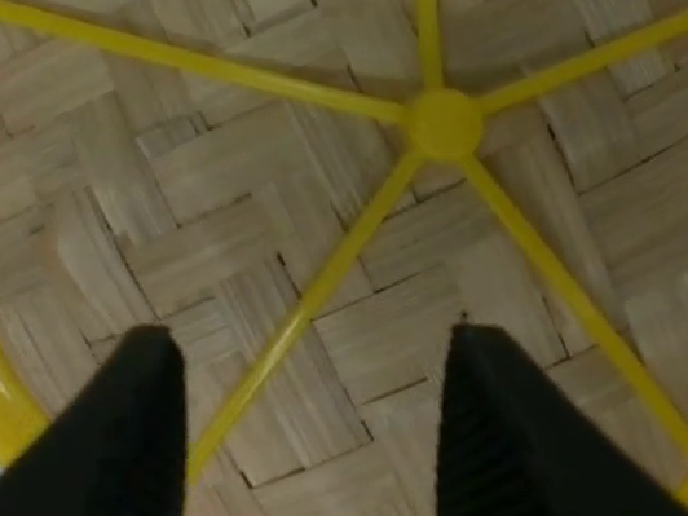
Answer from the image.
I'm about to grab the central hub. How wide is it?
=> 1.5 centimetres
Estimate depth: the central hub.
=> 23.0 centimetres
